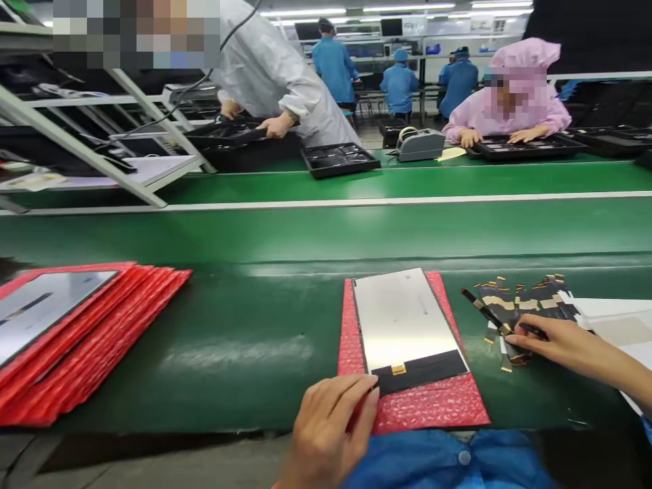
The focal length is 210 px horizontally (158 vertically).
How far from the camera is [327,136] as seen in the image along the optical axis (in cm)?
121.3

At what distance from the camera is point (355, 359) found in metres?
0.330

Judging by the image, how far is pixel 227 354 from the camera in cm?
43.0

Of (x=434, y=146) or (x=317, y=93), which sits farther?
(x=317, y=93)

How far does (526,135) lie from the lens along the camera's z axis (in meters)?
0.681

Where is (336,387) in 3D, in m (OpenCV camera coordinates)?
(0.013, 0.225, 0.265)

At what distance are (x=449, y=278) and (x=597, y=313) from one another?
264mm

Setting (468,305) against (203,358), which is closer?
(468,305)

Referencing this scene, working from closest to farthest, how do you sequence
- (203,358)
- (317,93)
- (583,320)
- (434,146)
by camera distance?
(583,320), (203,358), (434,146), (317,93)

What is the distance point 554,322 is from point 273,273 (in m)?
0.531

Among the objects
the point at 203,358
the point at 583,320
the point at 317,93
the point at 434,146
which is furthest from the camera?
the point at 317,93

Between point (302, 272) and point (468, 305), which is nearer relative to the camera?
point (468, 305)

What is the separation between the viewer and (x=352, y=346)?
1.135 ft

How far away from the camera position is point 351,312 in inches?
15.33

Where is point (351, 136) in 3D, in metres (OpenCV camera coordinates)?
(0.157, -0.884, 1.333)

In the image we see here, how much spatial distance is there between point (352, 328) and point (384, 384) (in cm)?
11.1

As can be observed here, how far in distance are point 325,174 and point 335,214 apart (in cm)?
22.2

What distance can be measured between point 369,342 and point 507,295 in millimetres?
272

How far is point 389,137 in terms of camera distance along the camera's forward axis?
1.457m

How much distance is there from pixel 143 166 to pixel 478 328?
1.193m

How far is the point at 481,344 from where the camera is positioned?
28.2cm

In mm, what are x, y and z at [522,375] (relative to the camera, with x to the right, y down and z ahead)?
(268, 251, 229)

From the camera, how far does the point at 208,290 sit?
574 mm
